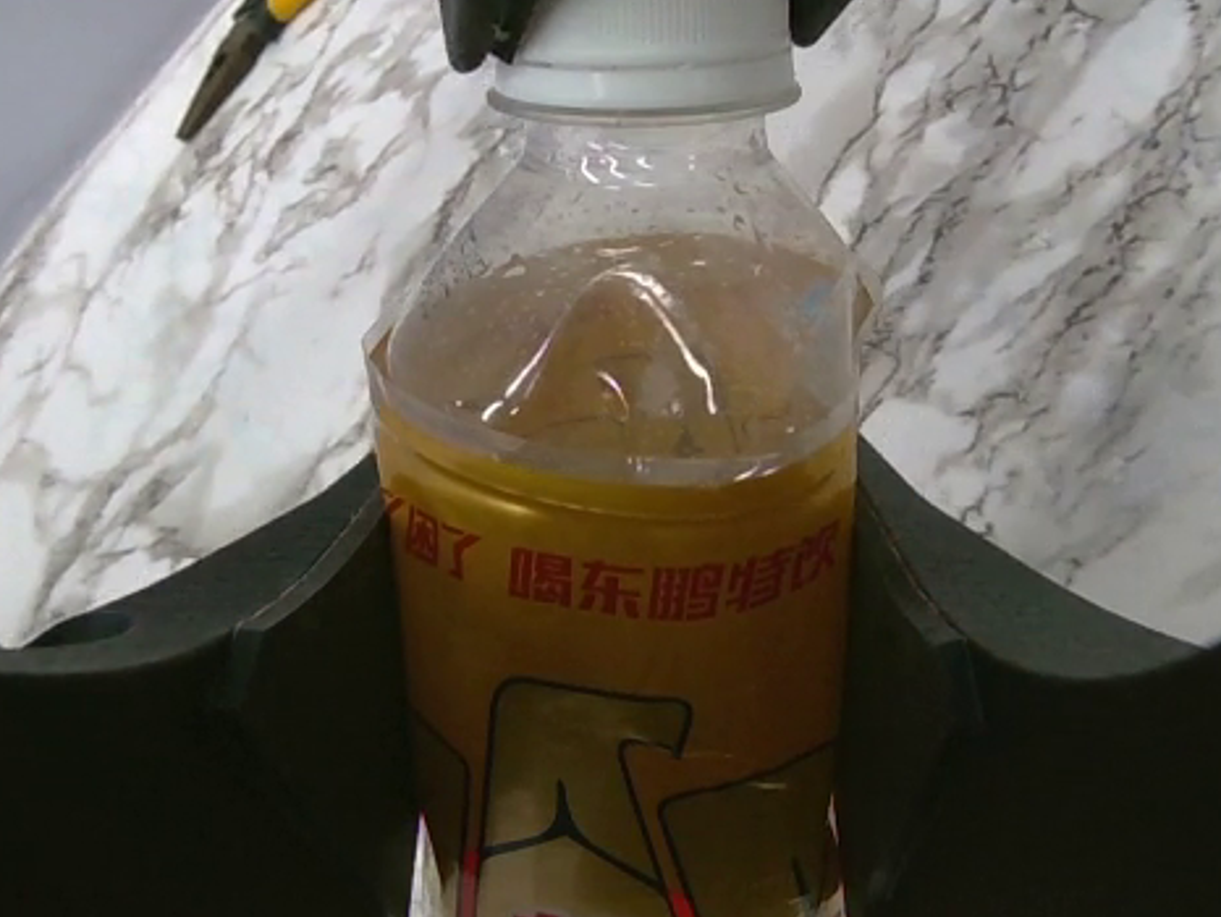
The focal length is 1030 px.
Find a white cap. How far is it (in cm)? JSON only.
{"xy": [664, 9], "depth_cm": 9.2}
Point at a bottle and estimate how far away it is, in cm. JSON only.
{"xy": [611, 381], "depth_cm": 9.3}
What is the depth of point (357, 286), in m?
0.43
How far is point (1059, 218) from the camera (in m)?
0.29
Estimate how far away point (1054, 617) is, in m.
0.08
